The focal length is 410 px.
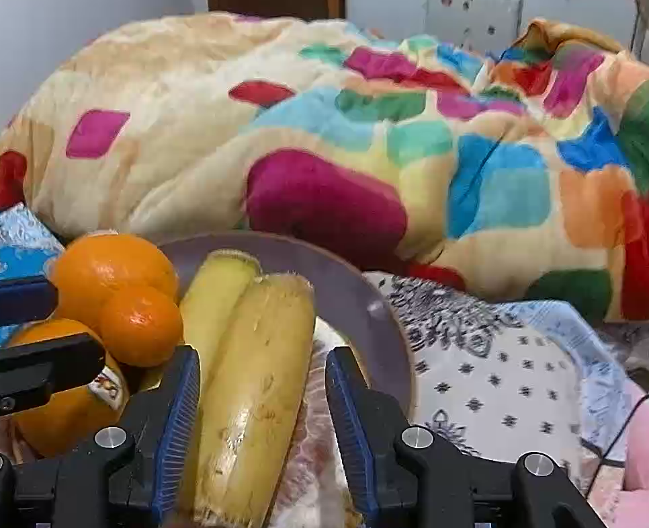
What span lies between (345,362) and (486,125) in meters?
0.448

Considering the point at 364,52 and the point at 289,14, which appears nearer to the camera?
the point at 364,52

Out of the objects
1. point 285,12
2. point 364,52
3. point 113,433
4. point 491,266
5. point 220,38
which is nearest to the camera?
point 113,433

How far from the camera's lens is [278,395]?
135 mm

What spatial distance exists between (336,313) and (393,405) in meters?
0.120

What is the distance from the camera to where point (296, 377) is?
0.477 feet

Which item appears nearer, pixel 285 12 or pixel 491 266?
pixel 491 266

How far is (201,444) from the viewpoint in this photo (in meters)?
0.120

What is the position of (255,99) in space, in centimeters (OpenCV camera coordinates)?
(-8.5, -21.5, 50.9)

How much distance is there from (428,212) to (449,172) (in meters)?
0.058

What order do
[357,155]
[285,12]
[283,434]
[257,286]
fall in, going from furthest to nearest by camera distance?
[285,12], [357,155], [257,286], [283,434]

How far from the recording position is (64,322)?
13.9 centimetres

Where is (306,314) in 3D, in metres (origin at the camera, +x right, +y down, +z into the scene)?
(-0.007, 0.020, 0.165)

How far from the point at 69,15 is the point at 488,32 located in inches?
65.59

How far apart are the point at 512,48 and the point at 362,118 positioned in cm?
65.7

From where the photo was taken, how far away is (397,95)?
1.857 ft

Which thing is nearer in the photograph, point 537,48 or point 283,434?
point 283,434

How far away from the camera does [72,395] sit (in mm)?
121

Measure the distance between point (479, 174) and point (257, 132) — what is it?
240mm

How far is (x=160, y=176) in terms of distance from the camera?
16.90 inches

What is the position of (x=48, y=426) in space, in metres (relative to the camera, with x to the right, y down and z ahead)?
(-0.099, 0.061, 0.120)

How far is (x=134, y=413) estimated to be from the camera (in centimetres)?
8.2

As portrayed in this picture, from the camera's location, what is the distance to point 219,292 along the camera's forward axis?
194mm
